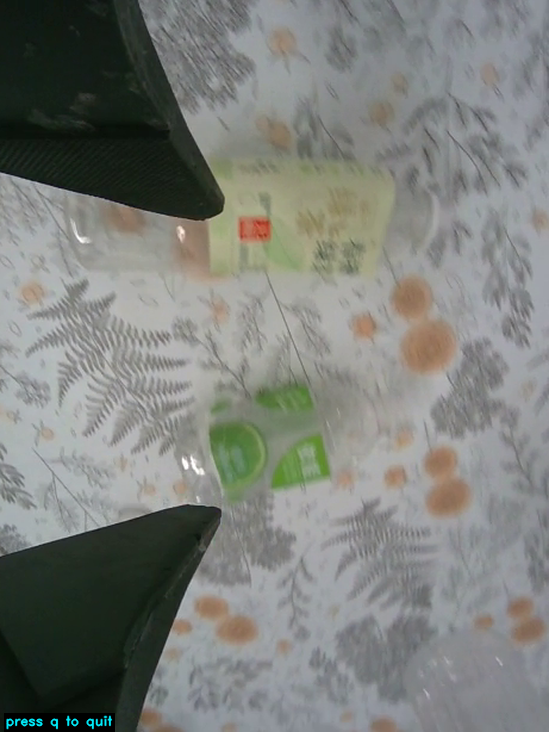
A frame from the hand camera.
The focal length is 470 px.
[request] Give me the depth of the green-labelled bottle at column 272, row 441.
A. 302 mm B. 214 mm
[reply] A
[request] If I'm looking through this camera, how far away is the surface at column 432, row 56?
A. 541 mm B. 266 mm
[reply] B
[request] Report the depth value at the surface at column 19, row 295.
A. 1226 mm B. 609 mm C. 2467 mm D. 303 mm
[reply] D
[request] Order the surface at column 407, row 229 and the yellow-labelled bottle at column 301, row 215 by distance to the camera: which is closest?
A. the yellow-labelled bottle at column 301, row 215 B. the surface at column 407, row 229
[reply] A
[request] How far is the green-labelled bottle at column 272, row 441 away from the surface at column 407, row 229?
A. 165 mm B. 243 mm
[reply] A
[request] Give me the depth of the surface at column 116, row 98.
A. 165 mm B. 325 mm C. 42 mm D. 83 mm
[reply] D
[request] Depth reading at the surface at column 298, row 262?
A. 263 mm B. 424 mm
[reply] A
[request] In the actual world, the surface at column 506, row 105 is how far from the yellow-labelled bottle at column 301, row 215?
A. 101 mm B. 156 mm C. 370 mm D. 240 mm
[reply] B
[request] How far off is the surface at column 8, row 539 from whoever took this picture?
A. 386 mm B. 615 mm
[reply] A
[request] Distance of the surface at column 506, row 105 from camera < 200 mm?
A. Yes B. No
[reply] B
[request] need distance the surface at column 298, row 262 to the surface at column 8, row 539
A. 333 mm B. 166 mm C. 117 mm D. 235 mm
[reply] A
